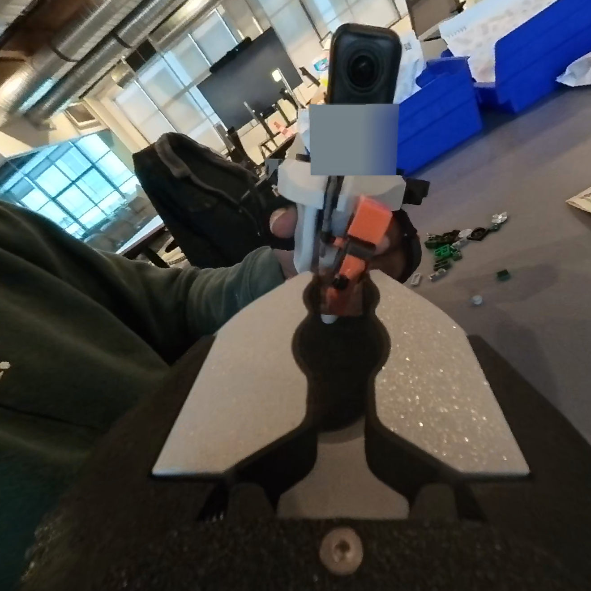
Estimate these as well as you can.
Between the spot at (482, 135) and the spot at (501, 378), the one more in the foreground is the spot at (501, 378).
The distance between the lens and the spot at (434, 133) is twenty-one inches.
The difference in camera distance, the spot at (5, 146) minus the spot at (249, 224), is one hundred thirty-six inches.
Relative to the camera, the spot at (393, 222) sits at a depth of seven inches.
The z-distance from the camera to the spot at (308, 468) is three inches.
